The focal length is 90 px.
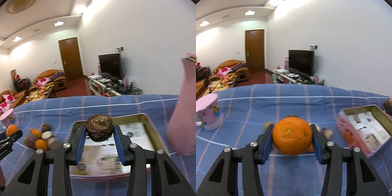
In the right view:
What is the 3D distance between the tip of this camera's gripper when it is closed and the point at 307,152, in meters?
0.085

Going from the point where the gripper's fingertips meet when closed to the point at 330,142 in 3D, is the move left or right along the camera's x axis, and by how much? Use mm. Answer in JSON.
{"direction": "right", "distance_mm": 37}

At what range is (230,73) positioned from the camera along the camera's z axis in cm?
257.9

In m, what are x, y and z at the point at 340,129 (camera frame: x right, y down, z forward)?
(0.124, 0.083, 0.213)

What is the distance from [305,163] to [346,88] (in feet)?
4.191

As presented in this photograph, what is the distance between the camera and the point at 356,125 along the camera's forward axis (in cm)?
23.0

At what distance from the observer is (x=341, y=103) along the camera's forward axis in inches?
11.26

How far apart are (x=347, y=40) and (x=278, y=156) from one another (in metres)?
1.417

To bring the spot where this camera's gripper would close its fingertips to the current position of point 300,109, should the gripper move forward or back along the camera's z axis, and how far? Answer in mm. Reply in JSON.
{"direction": "forward", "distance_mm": 145}

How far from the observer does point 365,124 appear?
230mm

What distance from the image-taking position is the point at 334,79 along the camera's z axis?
4.305 ft

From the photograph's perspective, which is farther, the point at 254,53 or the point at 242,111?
the point at 254,53

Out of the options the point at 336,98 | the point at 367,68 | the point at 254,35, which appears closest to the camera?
the point at 336,98

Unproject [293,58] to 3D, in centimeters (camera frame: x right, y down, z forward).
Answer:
(-0.5, -84.1, 182.1)

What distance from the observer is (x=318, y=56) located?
1.464 m

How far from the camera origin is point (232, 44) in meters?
2.765

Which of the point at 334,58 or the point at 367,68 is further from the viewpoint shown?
the point at 334,58

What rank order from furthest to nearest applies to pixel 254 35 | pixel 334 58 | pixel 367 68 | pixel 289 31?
pixel 254 35 → pixel 289 31 → pixel 334 58 → pixel 367 68

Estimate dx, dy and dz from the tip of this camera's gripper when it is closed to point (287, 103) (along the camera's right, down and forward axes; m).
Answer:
(-0.015, -0.026, 0.151)

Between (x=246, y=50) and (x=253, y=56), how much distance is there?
44.6 centimetres

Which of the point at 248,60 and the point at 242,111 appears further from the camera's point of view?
the point at 248,60

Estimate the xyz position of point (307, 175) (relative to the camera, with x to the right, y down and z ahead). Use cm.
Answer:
(2.5, 13.7, 11.9)

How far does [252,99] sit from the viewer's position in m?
0.281

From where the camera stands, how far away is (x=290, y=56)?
187.6cm

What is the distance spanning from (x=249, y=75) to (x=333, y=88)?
3169mm

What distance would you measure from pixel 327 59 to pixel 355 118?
4.323 feet

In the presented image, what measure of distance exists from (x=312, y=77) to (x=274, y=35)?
2.517 meters
